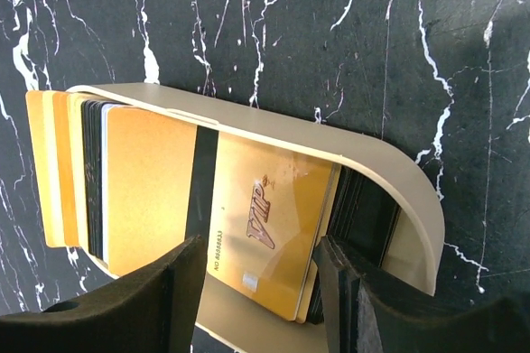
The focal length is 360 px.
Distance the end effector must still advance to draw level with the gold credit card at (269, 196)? 15 mm
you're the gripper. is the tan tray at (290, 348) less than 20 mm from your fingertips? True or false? false
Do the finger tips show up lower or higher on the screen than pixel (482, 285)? higher
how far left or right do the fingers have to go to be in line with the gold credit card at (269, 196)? right by 3 mm
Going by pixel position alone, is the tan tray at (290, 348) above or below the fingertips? below
